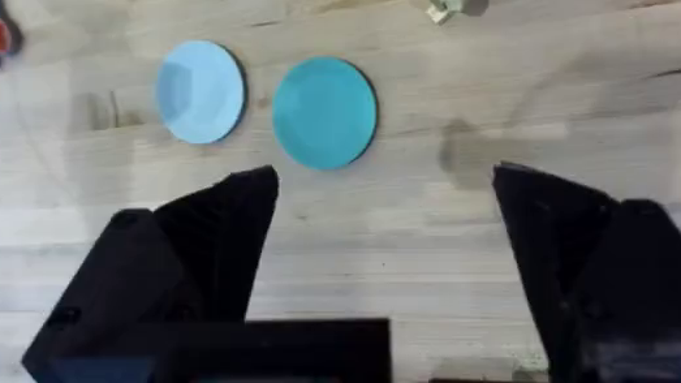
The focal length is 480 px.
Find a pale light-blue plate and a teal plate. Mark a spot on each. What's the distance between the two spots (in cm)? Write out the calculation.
Pale light-blue plate: pixel (201, 85), depth: about 53.5 cm
Teal plate: pixel (326, 98), depth: about 49.0 cm
Offset in the image plane: about 14.7 cm
Depth offset = 53.5 - 49.0 = 4.5 cm
Straight-line distance = sqrt(offset in the image plane^2 + depth offset^2) = sqrt(14.7^2 + 4.5^2) = 15.4 cm
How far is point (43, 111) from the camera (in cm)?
60.6
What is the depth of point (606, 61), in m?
0.419
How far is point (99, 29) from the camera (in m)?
0.574
